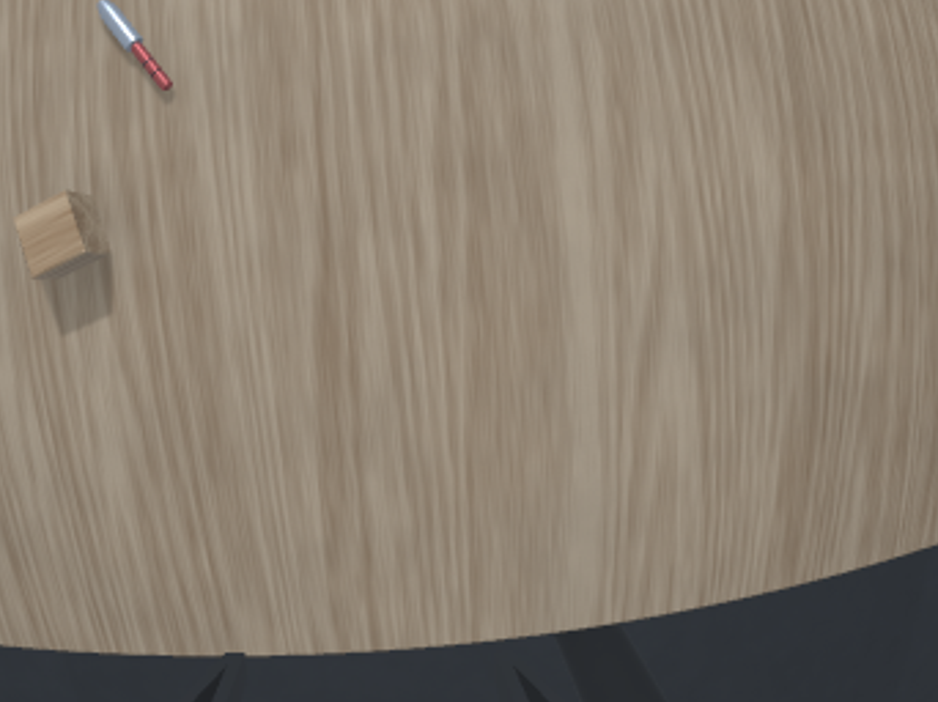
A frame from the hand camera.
Q1. How far must the end effector move forward until its tips are level with the plug?
[1] 82 mm [2] 176 mm
A1. [2]

Q2. Hey, is the block within 100 mm of your fingertips right now?
[1] No [2] Yes
A2. [1]

Q3. What direction, left or right, puts the gripper in line with the plug?
[1] right [2] left
A3. [2]

Q4. Teleop question: on the wrist feed, do I drive up or down to aim at the plug?
[1] up [2] down
A4. [1]

